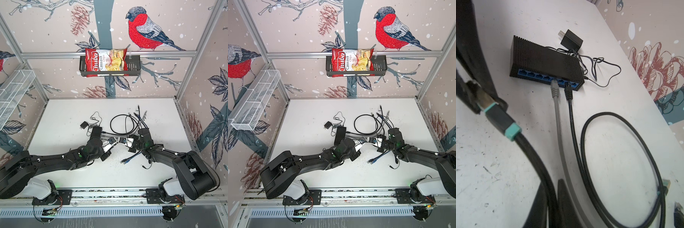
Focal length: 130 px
[request] From the camera's point of view, is the spot at 647,164 or the spot at 558,197 farther away?
[reply] the spot at 647,164
[request] Depth reading at the spot at 683,51? No need to be exact.
[reply] 0.45 m or so.
[request] I'd like to know which is nearer the camera: the spot at 525,60 or the spot at 499,109.
[reply] The spot at 499,109 is in front.
[request] Depth estimate for the spot at 655,208, please. No need to be exact.
[reply] It's about 0.25 m away.
[request] How far from the camera would you say the spot at 662,169 is? No need to be exact.
[reply] The camera is 0.32 m from the spot at 662,169.
[request] Find the real distance, not the image one, between the spot at 683,51 and the spot at 525,60. No need to be exact.
[reply] My estimate is 0.50 m.
